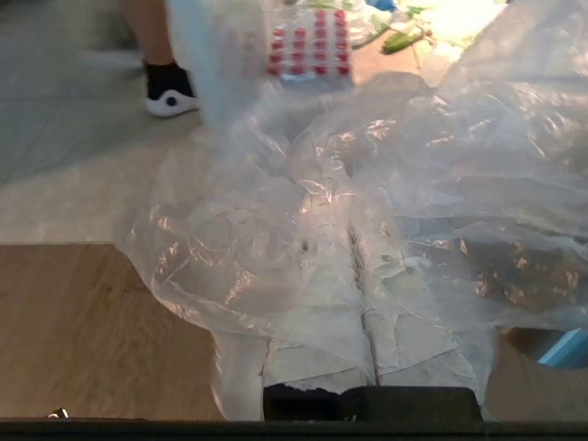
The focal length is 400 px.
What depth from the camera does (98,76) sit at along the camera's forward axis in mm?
1484

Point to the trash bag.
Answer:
[410, 184]

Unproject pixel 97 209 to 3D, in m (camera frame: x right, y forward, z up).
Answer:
(-0.514, 1.055, 0.028)

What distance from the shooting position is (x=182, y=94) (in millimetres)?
1255

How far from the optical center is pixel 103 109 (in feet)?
4.421

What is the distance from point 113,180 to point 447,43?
110.7cm

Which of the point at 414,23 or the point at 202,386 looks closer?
the point at 202,386

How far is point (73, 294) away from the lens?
2.943 ft

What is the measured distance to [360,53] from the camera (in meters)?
1.519

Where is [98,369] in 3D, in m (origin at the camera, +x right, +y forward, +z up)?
(-0.383, 0.787, -0.292)

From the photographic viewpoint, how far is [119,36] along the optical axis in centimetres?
165.9

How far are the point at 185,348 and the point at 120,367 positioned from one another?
0.412ft

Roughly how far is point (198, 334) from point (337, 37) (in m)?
0.909

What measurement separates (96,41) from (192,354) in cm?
146.9

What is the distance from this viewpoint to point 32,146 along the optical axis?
1.238 m

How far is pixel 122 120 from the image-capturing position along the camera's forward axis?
1.296 m

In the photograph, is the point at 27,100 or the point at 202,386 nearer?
the point at 202,386

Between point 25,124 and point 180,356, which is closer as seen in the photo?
point 180,356
